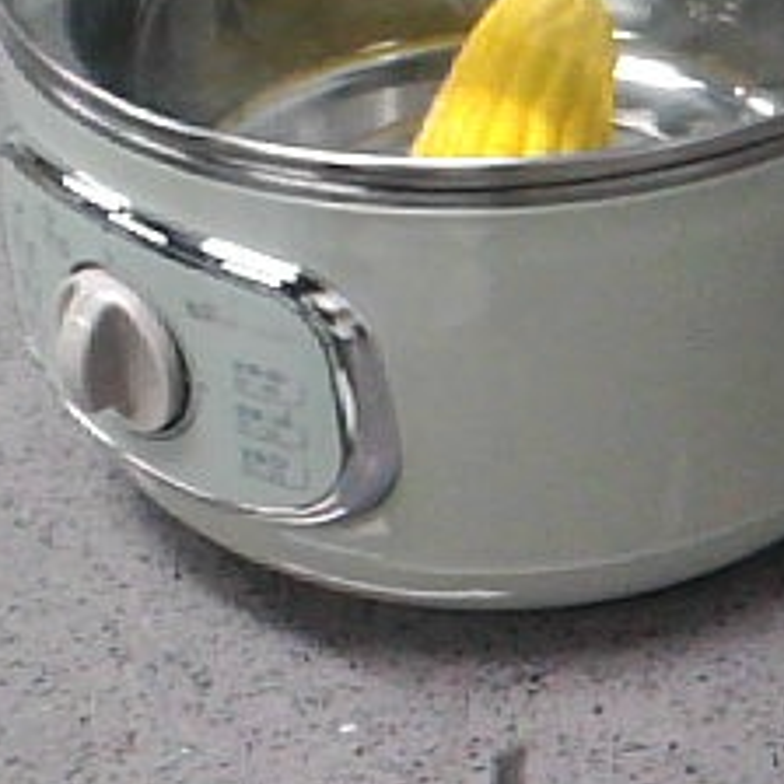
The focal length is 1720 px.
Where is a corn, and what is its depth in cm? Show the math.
Location: (526, 85)
Edge pixels: (456, 61), (614, 61)
Apparent size = 614 - 456 = 158 px
Real size ≈ 4.3 cm
Distance = focal length * real size / apparent size = 1720 * 4.3 / 158 = 46.8 cm
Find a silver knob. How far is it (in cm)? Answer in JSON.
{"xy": [117, 355], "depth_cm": 37.4}
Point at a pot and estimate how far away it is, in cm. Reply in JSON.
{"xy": [558, 379], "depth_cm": 35.5}
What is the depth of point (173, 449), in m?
0.385
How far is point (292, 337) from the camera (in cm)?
35.0
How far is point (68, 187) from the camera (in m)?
0.373
